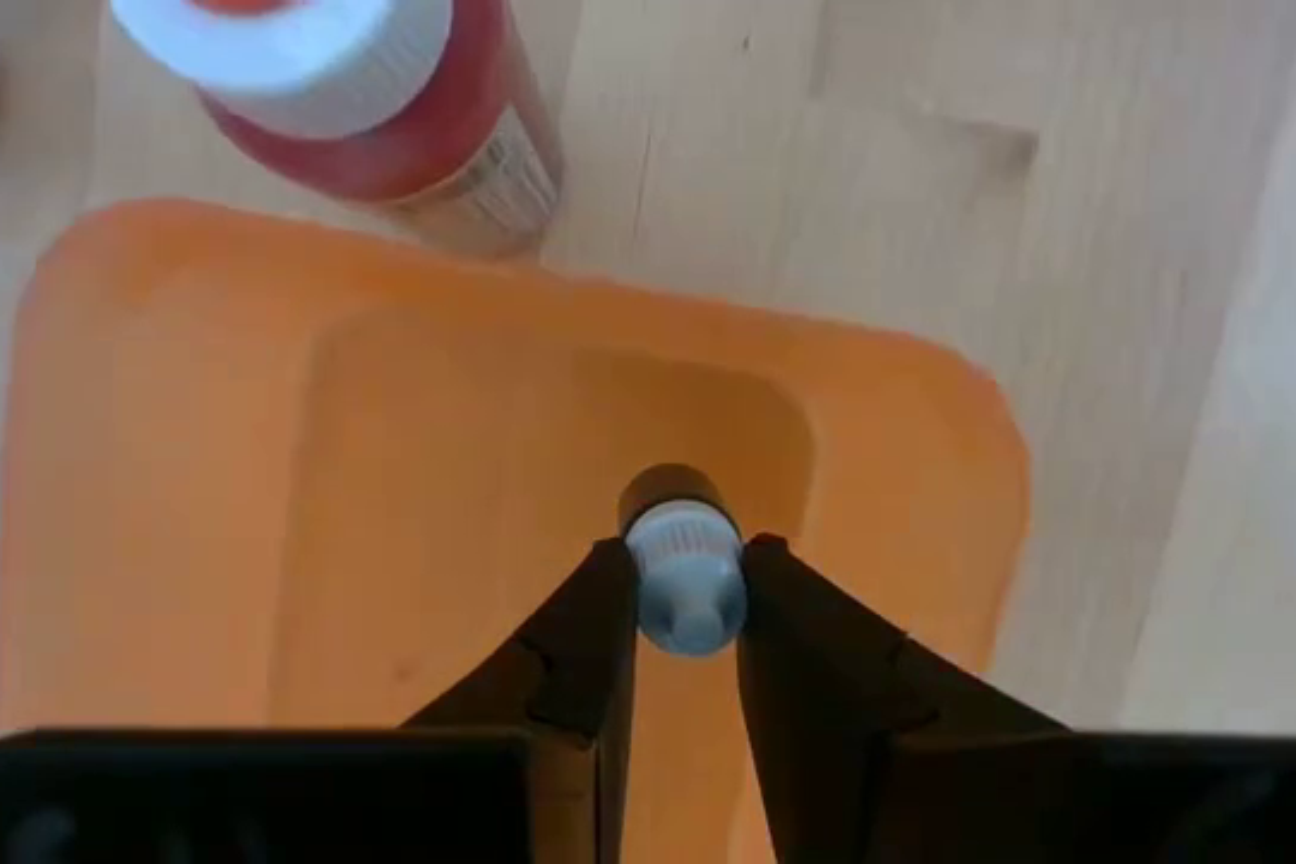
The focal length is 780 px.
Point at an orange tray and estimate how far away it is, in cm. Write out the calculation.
Pixel: (327, 483)
Edge pixels: (3, 468), (1025, 447)
Size in pixels = √((1025 - 3)² + (468 - 447)²) = 1022 px
Real size ≈ 21.8 cm
Distance = focal length × real size / size in pixels = 780 × 21.8 / 1022 = 16.6 cm
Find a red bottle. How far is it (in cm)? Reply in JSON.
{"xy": [361, 85], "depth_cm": 7.0}
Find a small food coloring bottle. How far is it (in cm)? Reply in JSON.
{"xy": [682, 572], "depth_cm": 9.5}
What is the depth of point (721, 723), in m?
0.169
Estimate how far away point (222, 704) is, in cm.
17.0
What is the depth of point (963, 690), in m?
0.064
